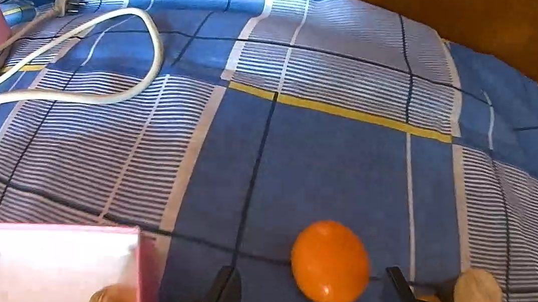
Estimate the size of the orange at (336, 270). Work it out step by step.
True size ≈ 3.9 cm
Endpoints: (299, 234), (360, 294)
Size in pixels = √((360 - 299)² + (294 - 234)²) = 86 px
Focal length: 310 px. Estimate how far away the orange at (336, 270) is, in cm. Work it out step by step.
Distance = focal length · true size / size in pixels = 310 · 3.9 / 86 = 14.1 cm
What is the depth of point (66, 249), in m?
0.107
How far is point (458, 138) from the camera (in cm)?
21.2
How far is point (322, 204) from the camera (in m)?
0.170
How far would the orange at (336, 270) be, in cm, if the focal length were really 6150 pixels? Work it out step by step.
Distance = focal length · true size / size in pixels = 6150 · 3.9 / 86 = 278.9 cm
